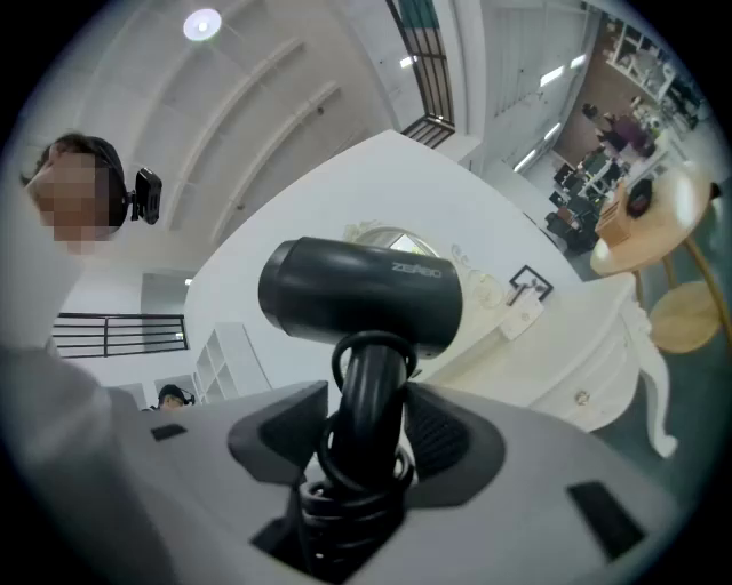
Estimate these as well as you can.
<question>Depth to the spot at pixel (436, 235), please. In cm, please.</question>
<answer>Approximately 70.5 centimeters.</answer>
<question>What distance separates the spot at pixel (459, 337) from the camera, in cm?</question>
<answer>64.3 centimeters from the camera.</answer>
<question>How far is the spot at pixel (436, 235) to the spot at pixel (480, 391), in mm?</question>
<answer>611 millimeters</answer>
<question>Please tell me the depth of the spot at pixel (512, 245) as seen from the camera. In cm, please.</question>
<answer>Looks like 59.1 centimeters.</answer>
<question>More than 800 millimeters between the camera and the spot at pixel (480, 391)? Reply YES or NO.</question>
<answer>NO</answer>
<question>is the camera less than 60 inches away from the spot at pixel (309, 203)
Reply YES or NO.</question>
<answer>YES</answer>
